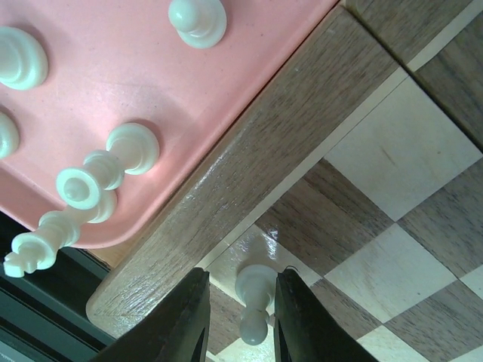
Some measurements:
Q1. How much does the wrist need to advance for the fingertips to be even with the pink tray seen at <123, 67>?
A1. 0.035 m

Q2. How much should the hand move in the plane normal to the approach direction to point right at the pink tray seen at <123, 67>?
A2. Left by 0.042 m, then up by 0.063 m

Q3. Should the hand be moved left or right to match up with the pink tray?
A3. Left

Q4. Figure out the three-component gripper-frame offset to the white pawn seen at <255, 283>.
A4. Right by 0.003 m, then up by 0.000 m, then forward by 0.001 m

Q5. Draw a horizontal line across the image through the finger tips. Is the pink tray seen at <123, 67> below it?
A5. No

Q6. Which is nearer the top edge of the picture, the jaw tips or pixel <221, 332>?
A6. The jaw tips

